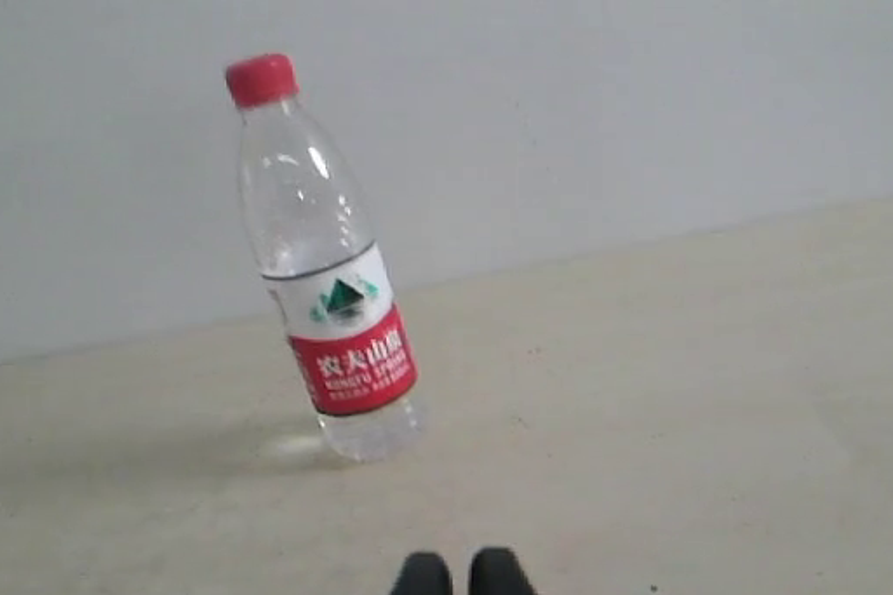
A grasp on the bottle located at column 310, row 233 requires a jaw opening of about 6.0 cm.
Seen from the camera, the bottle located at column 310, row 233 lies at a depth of 43.2 cm.
